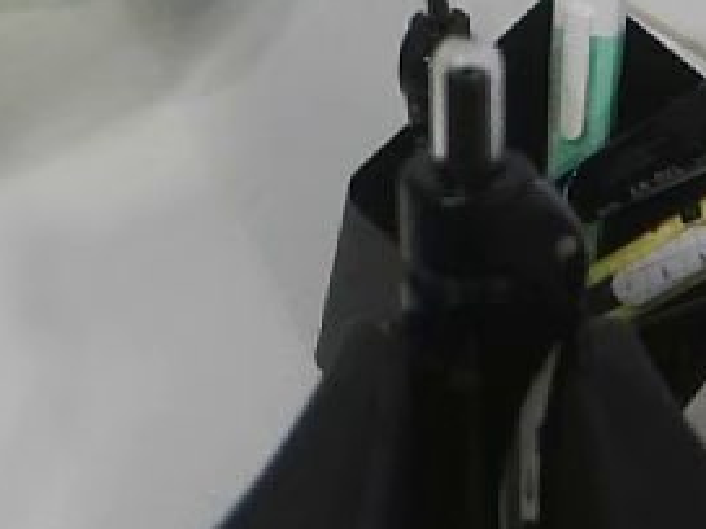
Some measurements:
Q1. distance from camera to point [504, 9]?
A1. roughly 0.384m

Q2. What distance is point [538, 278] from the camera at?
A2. roughly 0.107m

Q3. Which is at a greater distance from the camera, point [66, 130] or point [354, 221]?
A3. point [66, 130]

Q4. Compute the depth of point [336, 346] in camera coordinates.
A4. roughly 0.316m

